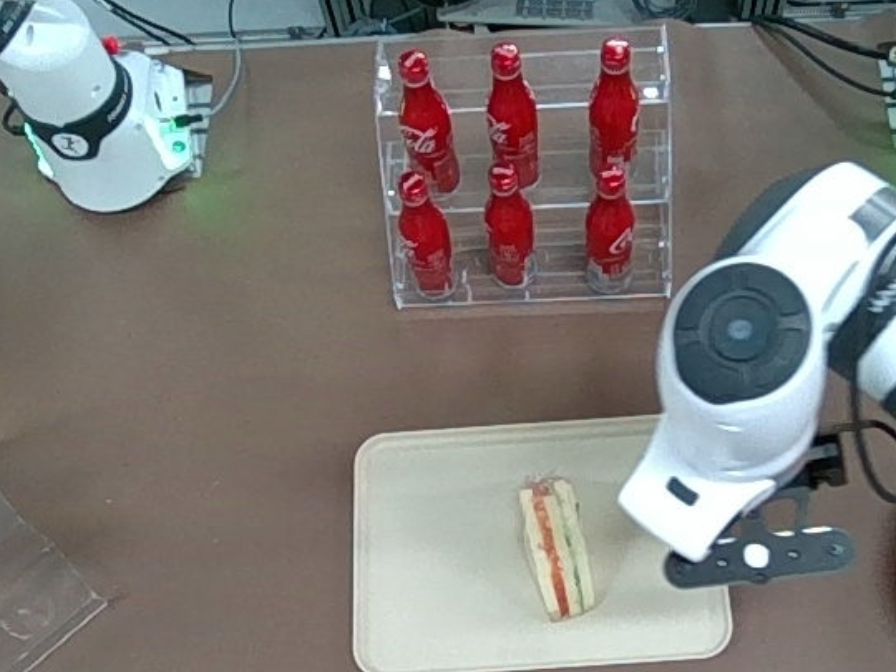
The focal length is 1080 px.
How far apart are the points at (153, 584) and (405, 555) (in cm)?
26.6
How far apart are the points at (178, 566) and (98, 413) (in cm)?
21.3
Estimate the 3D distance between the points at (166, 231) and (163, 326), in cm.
13.3
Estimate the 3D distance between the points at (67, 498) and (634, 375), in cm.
63.0
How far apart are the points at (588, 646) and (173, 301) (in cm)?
63.1
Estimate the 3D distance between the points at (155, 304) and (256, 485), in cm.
26.9
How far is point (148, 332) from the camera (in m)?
1.248
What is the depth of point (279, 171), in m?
1.320
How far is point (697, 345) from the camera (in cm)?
52.4
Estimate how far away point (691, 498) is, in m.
0.651
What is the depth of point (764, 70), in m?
1.346
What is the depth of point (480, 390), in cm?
119.4
